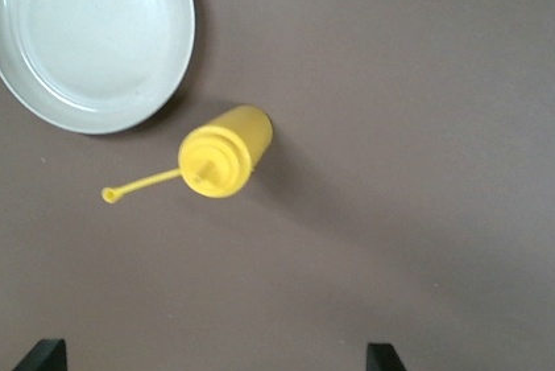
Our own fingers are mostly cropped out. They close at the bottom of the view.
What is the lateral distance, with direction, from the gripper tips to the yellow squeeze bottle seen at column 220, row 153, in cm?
0.9 left
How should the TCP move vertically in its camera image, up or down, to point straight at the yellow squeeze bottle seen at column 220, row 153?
up
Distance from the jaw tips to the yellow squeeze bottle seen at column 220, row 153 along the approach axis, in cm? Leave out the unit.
16.0
